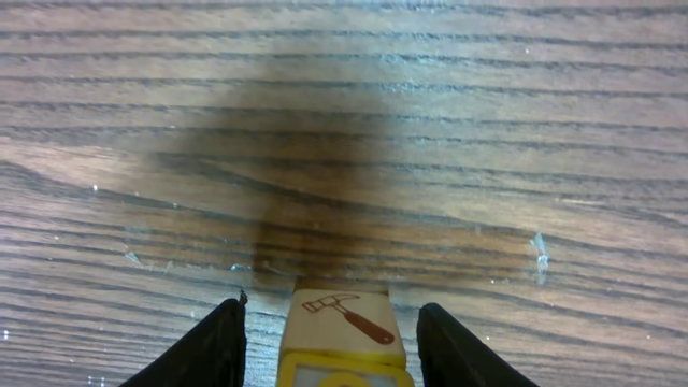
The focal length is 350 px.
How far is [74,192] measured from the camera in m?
0.104

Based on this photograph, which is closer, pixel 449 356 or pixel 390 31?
pixel 449 356

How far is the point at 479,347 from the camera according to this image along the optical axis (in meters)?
0.068

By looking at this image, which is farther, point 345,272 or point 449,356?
point 345,272

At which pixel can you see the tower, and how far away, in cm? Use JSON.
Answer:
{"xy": [346, 327], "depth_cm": 9.0}

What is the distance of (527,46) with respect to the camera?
0.324ft

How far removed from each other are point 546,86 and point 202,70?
9.9 cm

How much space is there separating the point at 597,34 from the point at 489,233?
64 mm

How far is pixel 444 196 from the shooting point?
0.106m

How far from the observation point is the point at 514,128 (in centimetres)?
10.2

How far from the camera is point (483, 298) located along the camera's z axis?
111mm

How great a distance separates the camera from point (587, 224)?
107 millimetres

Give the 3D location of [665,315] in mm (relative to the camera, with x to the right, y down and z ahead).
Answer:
(106, 40, 113)

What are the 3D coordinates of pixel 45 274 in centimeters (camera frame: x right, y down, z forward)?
(-9.3, 2.6, 10.8)

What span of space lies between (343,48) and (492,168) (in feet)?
0.184

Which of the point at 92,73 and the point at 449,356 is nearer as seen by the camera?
the point at 449,356

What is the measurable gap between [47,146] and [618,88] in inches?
6.63

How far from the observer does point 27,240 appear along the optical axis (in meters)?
0.106
